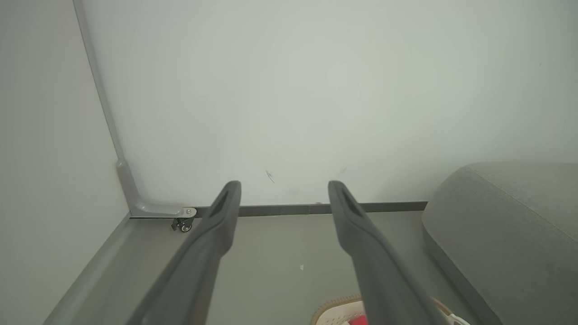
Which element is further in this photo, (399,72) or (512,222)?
(399,72)

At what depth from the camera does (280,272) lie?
62.2 cm

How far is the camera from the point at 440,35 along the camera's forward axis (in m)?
0.59

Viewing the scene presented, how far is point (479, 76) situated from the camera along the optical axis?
2.152ft

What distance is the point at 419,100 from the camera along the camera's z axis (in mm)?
677

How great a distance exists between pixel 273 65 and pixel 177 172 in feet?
1.46

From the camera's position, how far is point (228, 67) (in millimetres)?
574

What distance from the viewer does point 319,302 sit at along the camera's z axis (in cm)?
55.3

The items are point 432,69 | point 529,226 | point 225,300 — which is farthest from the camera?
point 432,69

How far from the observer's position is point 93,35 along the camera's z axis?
499mm

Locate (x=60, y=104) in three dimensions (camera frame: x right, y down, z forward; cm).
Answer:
(-47.5, -10.5, 43.2)

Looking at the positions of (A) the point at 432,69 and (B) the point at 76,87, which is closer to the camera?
(B) the point at 76,87

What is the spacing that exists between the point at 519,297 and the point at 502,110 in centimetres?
61.0

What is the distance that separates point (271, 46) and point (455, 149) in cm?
73.4

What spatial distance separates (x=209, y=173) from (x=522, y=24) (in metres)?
1.04

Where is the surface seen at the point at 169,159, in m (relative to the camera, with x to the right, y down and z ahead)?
(-0.368, 0.012, 0.672)

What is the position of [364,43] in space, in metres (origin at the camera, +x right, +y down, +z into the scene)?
(0.201, -0.298, 0.582)

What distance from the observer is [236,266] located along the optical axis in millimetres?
630

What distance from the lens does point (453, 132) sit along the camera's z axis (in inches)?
29.48

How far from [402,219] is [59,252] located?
1.02 m

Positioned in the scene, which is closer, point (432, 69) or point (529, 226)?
point (529, 226)

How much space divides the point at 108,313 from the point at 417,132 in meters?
1.00

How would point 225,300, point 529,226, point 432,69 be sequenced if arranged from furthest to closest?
point 432,69 → point 225,300 → point 529,226
